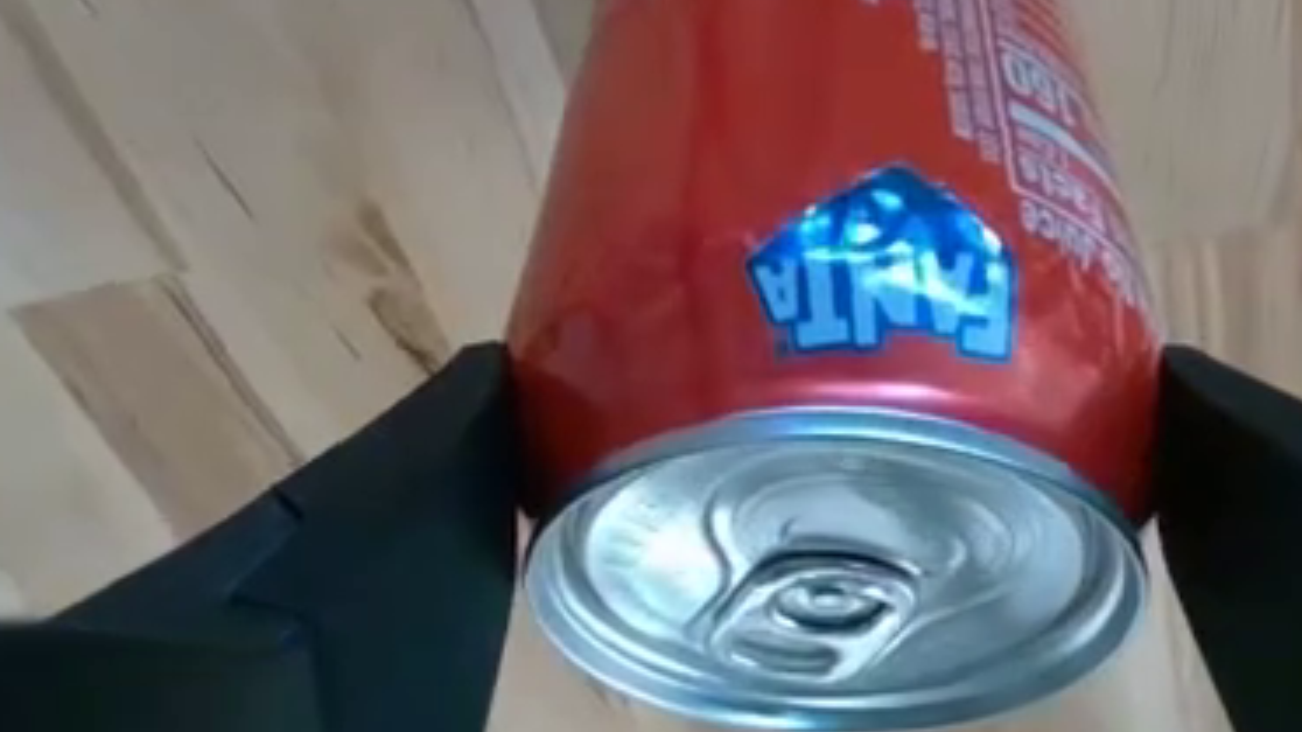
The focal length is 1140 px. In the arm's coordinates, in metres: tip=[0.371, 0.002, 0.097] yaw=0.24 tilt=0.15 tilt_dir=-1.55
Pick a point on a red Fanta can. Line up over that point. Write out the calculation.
Red Fanta can: pixel (834, 197)
Spot straight below the gripper: (859, 393)
Error right in the image ≈ -0.003 m
Error up in the image ≈ 0.025 m
Image right, in the arm's axes = (cos(yaw), sin(yaw)) = (cos(0.24), sin(0.24)) = (0.971, 0.238)
Image up, in the arm's axes = (-sin(yaw), cos(yaw)) = (-0.238, 0.971)
Move = error right × image right + error up × image up = -0.003 × (0.971, 0.238) + 0.025 × (-0.238, 0.971) = (-0.009, 0.024) m
Target = tip + move = (0.371, 0.002) + (-0.009, 0.024) = (0.362, 0.026) m
Distance to move = √((-0.009)² + 0.024²) = 0.026 m
Lined up before moving (within 0.02 m)? 0.026 ≥ 0.02, so no
